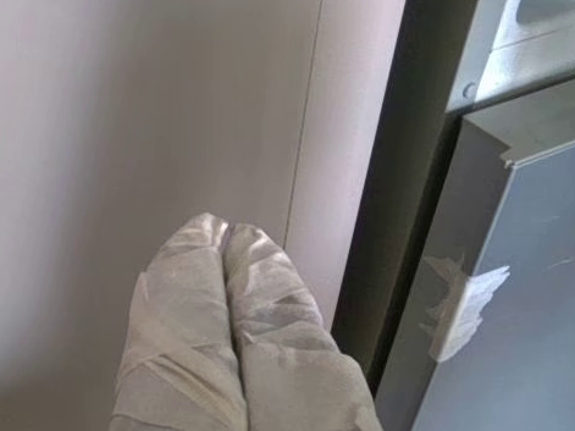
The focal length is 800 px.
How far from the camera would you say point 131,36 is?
413 mm

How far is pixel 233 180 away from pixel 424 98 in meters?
0.15

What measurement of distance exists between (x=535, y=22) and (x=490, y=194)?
12.2 cm

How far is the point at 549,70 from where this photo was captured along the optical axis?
63.0cm

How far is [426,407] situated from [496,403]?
0.12m

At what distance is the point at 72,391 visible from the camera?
0.56 m

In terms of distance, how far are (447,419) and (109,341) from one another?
357 mm

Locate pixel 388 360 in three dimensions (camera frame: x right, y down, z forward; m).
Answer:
(0.087, 0.131, 0.738)

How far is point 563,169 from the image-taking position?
58.4 cm

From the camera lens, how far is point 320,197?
595 mm

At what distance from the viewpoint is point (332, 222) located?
0.63 metres

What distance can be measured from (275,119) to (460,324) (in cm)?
24.1

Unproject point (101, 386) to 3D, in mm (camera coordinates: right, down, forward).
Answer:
(-141, 128, 583)

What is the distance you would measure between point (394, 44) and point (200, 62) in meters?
0.19

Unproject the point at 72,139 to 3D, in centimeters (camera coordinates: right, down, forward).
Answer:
(-11.8, -4.2, 43.0)

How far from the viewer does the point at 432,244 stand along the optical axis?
63.9 cm

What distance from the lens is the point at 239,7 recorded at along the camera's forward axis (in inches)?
17.52

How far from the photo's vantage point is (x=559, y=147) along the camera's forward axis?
56.7cm
